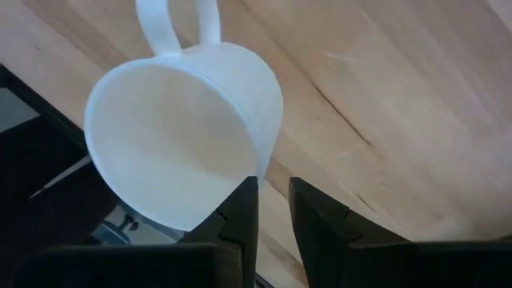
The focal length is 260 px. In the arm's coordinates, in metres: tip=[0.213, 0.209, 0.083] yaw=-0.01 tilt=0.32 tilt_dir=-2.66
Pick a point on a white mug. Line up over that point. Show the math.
White mug: pixel (184, 109)
Where the gripper would land: (305, 113)
Offset right in the picture ≈ -0.067 m
Offset up in the picture ≈ 0.013 m
Picture right, in the arm's axes = (cos(yaw), sin(yaw)) = (cos(-0.01), sin(-0.01)) = (1.000, -0.010)
Picture up, in the arm's axes = (-sin(yaw), cos(yaw)) = (0.010, 1.000)
Move = offset right · picture right + offset up · picture up = -0.067 · (1.000, -0.010) + 0.013 · (0.010, 1.000) = (-0.067, 0.014) m
New position = tip + move = (0.213, 0.209) + (-0.067, 0.014) = (0.146, 0.223) m
Distance to move = √((-0.067)² + 0.014²) = 0.068 m
Lined up before moving (within 0.02 m)? 0.068 ≥ 0.02, so no
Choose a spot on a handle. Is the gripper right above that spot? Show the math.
Handle: pixel (154, 15)
Where the gripper would land: (305, 113)
Offset right in the picture ≈ -0.056 m
Offset up in the picture ≈ 0.065 m
Picture right, in the arm's axes = (cos(yaw), sin(yaw)) = (cos(-0.01), sin(-0.01)) = (1.000, -0.010)
Picture up, in the arm's axes = (-sin(yaw), cos(yaw)) = (0.010, 1.000)
Move = offset right · picture right + offset up · picture up = -0.056 · (1.000, -0.010) + 0.065 · (0.010, 1.000) = (-0.055, 0.066) m
New position = tip + move = (0.213, 0.209) + (-0.055, 0.066) = (0.158, 0.275) m
Distance to move = √((-0.055)² + 0.066²) = 0.086 m
Lined up (within 0.02 m)? 0.086 ≥ 0.02, so no
